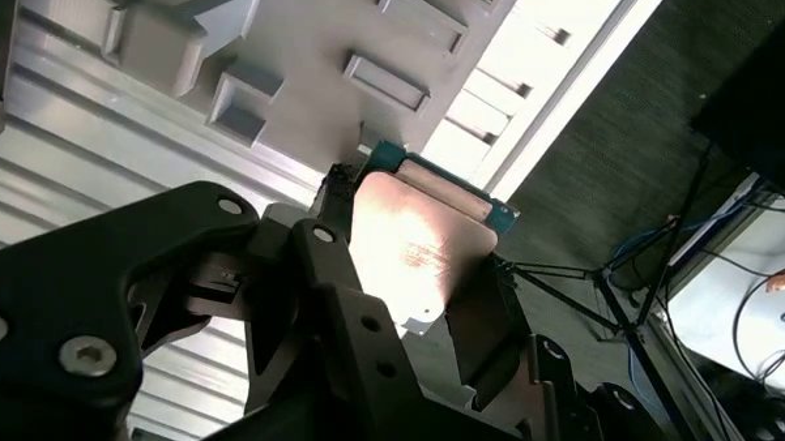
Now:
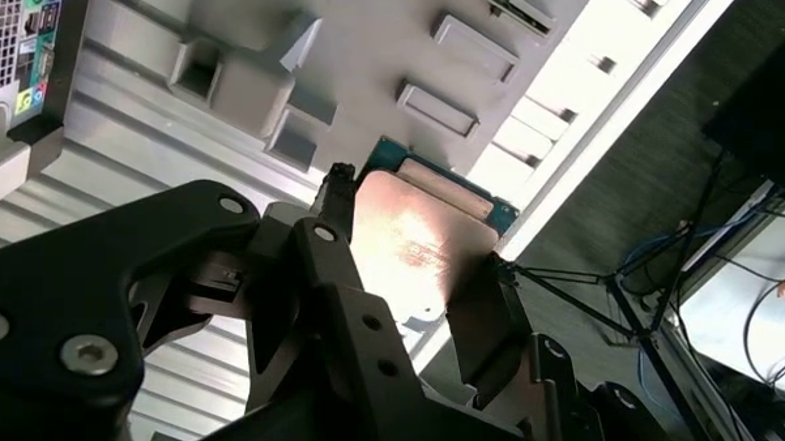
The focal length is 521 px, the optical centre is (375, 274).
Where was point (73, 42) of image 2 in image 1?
[8, 11]
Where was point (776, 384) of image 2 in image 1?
[766, 380]
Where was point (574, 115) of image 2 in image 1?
[529, 89]
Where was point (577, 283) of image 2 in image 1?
[565, 279]
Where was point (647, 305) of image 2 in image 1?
[636, 301]
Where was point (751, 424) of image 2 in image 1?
[741, 421]
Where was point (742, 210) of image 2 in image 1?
[728, 203]
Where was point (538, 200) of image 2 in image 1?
[496, 179]
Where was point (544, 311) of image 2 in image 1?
[535, 308]
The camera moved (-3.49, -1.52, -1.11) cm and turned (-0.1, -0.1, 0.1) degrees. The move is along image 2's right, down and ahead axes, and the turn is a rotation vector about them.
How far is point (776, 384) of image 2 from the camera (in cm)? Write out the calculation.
Same point in image 1: (766, 380)
Lens distortion: small
With the camera's turn undone = (766, 380) rotated by (0.1, 0.1, -0.1) degrees = (767, 379)
Parallax in x = 767 - 776 = -9 px, too small to triangulate
Depth by eye ≈ 148.1 cm
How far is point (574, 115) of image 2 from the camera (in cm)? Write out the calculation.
Same point in image 1: (529, 89)
Lens distortion: small
With the camera's turn undone = (529, 89) rotated by (0.1, 0.1, -0.1) degrees = (530, 88)
Parallax in x = 530 - 574 = -44 px
Pixels from centre = 530 - 375 = 155 px
Depth = (focal length · move right - pixels from centre · move ahead) / parallax = (521 · (-3.49) - 155 · (-1.11)) / (-44) = (-1818.29 - (-172.05)) / (-44) = -1646.24 / (-44) = 37.4 cm
